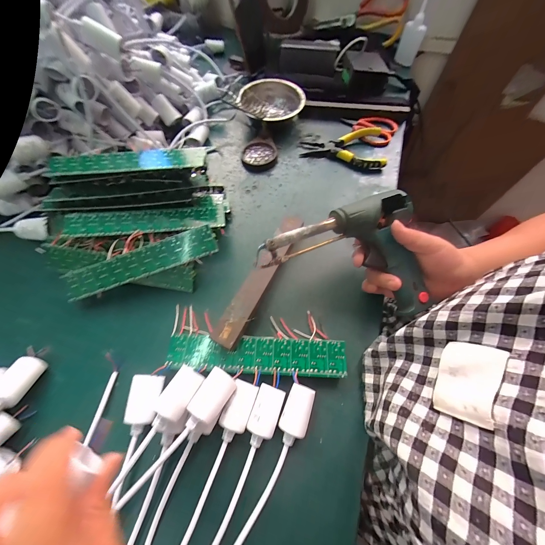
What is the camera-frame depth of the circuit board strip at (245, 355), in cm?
27.2
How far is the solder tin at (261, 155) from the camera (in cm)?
42.9
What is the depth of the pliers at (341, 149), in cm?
43.1
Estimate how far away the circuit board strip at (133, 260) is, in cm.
29.5
